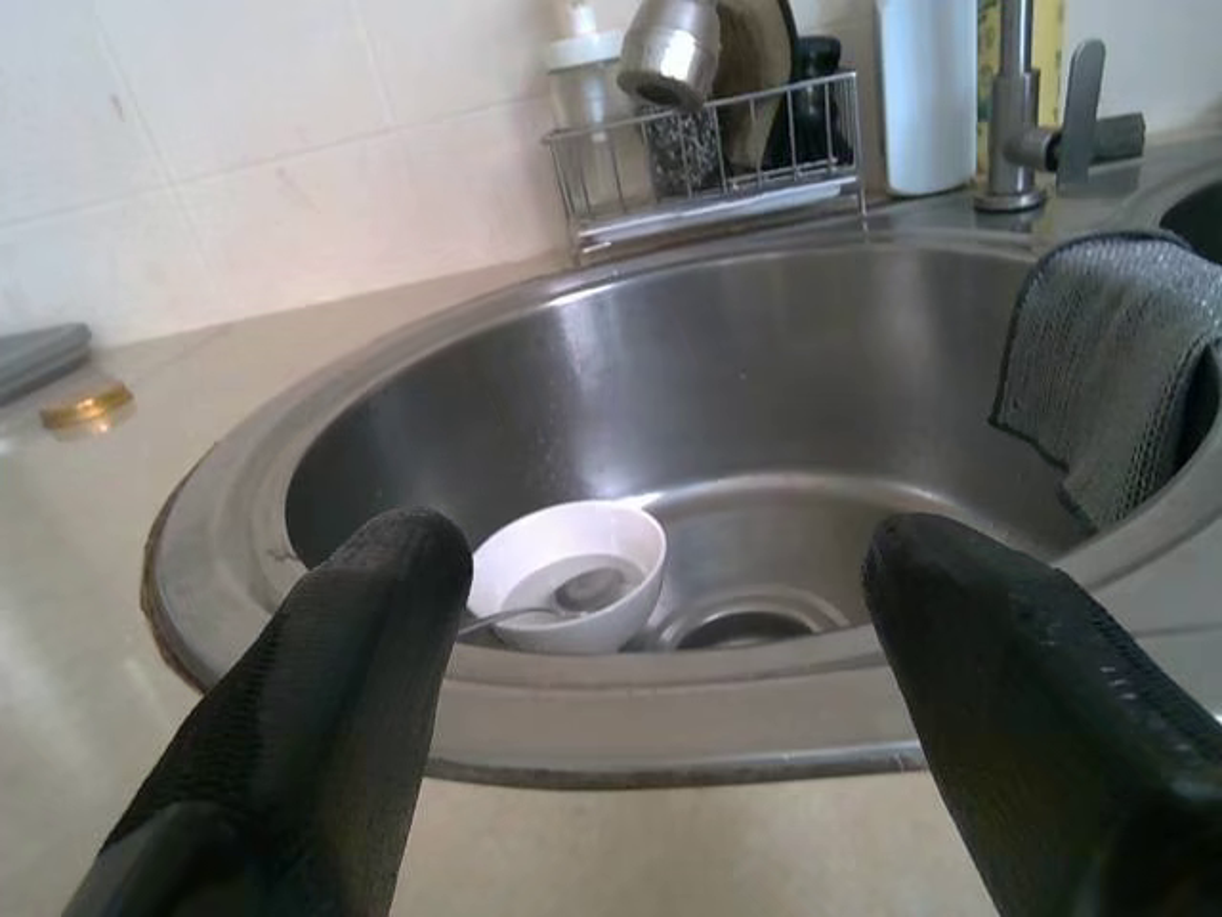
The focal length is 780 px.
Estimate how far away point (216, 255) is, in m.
0.617
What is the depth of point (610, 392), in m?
0.522
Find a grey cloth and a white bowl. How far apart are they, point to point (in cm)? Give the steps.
Grey cloth: at (1117, 314), depth ≈ 32.2 cm
White bowl: at (562, 533), depth ≈ 48.8 cm
Gap in the image plane ≈ 26.6 cm
Depth gap = 48.8 − 32.2 = 16.6 cm
Straight-line distance = √(gap in the image plane² + depth gap²) = √(26.6² + 16.6²) = 31.4 cm
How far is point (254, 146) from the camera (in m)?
0.579
